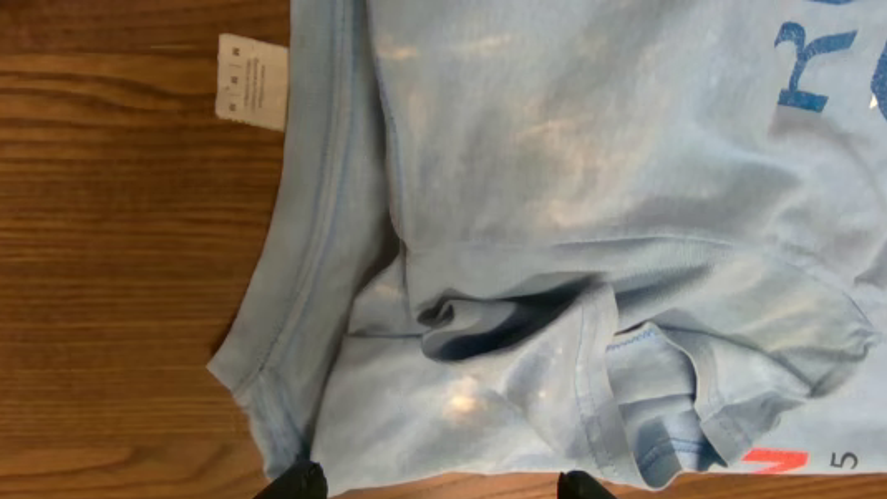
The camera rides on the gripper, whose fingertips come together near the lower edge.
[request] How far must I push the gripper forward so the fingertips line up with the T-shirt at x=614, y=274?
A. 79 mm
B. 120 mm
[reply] B
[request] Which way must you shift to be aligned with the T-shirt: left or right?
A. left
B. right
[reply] B
